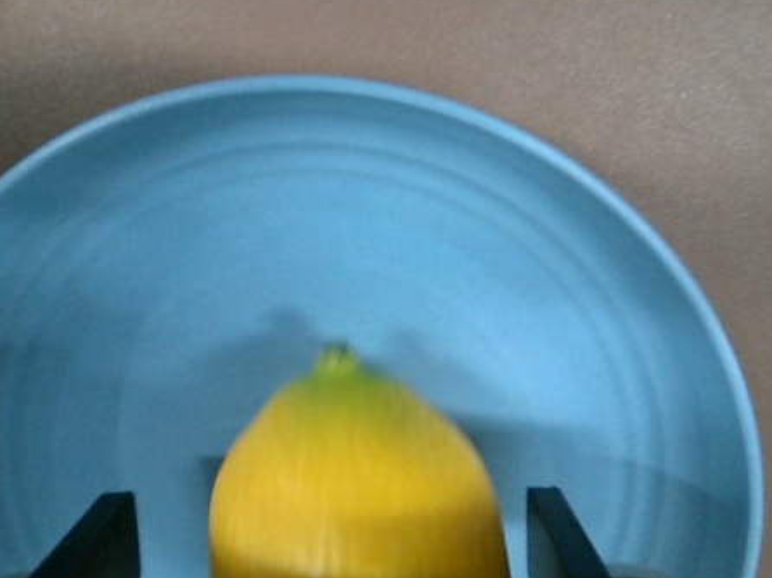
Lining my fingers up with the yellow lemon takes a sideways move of 6 mm to the right.
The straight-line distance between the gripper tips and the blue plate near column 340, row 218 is 70 mm.
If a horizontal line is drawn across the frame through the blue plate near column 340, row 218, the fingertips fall below it.
